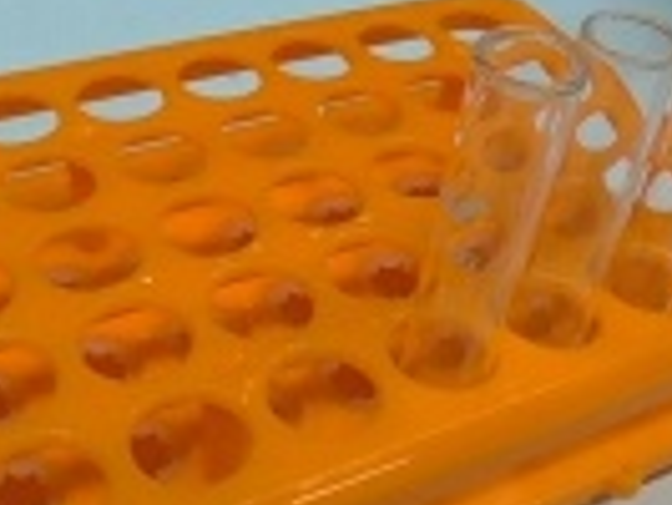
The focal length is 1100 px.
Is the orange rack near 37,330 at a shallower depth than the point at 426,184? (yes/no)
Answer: yes
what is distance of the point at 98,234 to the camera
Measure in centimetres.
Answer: ~19.8 cm
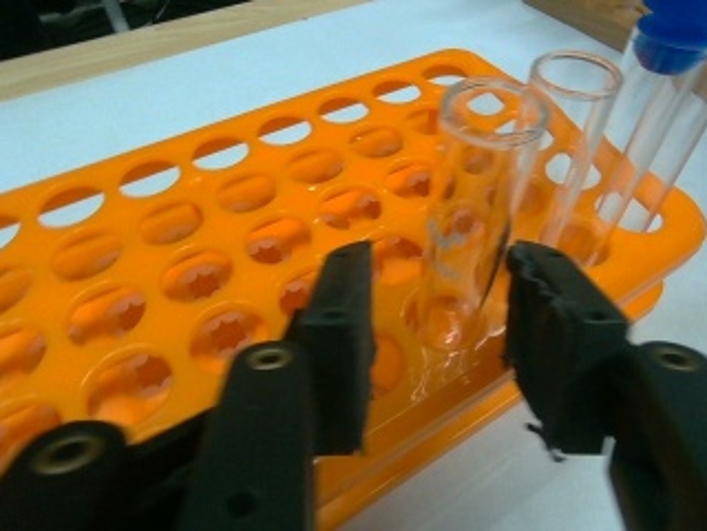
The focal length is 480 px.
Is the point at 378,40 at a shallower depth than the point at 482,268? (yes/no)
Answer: no
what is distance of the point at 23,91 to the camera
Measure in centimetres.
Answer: ~31.8 cm
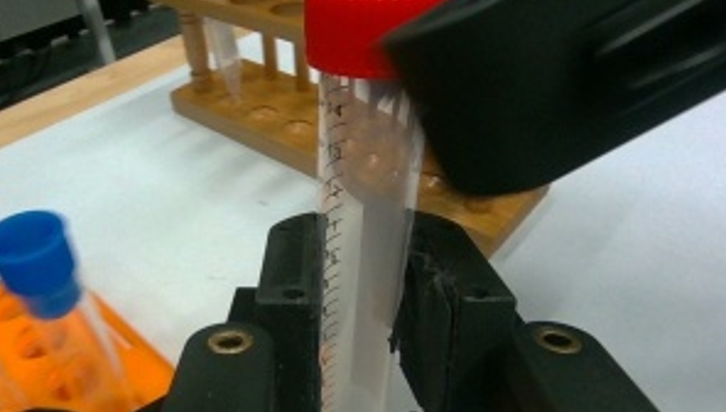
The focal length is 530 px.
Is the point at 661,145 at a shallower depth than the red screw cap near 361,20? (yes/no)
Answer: no
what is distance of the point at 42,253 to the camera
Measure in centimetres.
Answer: ~9.8 cm
